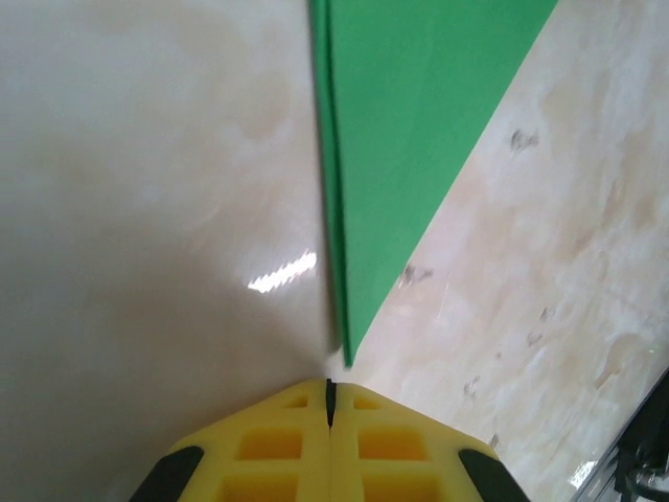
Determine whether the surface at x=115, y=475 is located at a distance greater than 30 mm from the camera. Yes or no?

Yes

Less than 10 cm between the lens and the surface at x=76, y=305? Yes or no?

Yes

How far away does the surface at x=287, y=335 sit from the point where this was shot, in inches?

Roughly 3.4 in

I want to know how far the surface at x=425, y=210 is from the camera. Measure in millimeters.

Roughly 100 mm

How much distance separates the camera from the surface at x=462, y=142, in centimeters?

Roughly 10.2 cm

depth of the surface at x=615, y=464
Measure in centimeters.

Roughly 27.3 cm

